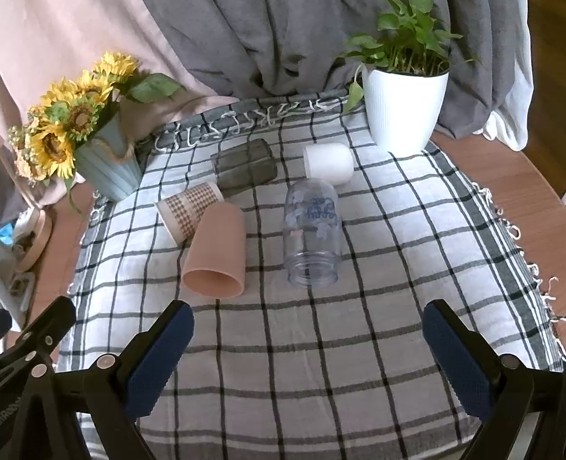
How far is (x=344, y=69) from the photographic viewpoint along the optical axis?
49.9 cm

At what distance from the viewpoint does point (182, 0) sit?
1.057 ft

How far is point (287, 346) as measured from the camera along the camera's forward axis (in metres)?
0.286

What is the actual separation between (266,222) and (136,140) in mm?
393

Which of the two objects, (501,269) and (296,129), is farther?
(296,129)

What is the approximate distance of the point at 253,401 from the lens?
0.254 meters

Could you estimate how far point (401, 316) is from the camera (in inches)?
10.95

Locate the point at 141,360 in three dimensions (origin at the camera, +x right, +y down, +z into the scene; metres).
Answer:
(-0.044, 0.040, 0.071)

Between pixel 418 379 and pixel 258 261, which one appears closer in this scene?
pixel 418 379

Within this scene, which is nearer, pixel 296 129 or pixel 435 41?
pixel 435 41

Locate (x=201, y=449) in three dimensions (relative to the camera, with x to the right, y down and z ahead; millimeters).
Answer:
(-95, 238, 225)

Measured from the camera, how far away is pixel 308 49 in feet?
1.340

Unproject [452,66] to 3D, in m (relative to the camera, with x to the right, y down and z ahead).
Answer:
(0.295, -0.290, 0.364)

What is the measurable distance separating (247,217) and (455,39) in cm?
46.1

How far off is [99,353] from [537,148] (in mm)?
827

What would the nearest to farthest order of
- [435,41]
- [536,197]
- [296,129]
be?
1. [435,41]
2. [536,197]
3. [296,129]

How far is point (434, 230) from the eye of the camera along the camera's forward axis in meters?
0.333

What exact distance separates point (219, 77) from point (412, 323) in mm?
597

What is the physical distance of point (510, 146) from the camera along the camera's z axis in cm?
40.1

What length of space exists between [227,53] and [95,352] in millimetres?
538

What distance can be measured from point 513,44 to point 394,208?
0.369 metres

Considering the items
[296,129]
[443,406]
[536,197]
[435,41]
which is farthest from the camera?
[296,129]

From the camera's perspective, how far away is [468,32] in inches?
11.24
